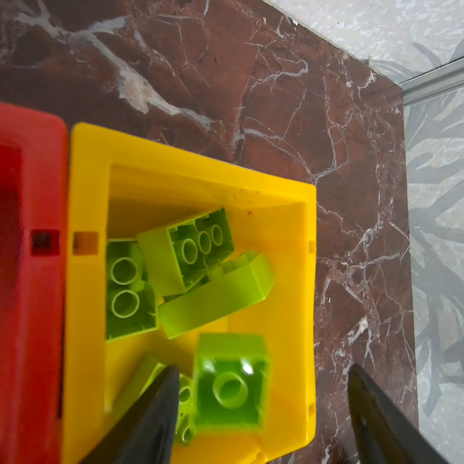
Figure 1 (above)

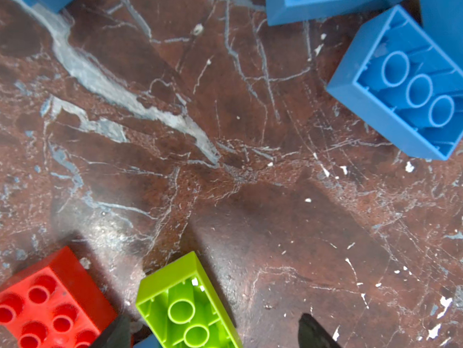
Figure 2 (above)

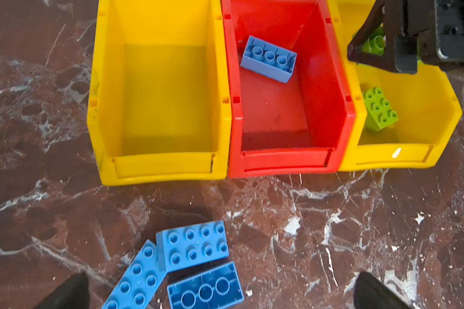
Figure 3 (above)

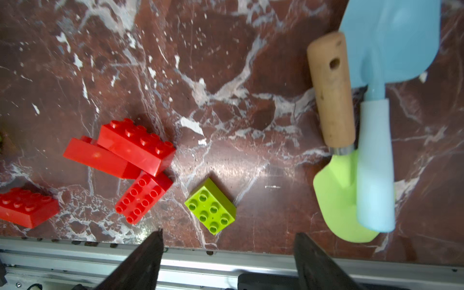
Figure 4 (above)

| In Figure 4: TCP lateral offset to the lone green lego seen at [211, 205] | Left: 1.4 cm. |
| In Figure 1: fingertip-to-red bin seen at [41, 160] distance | 9.5 cm. |
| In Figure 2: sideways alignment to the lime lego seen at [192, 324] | Left: 0.9 cm. |
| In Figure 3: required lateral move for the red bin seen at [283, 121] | Right. |
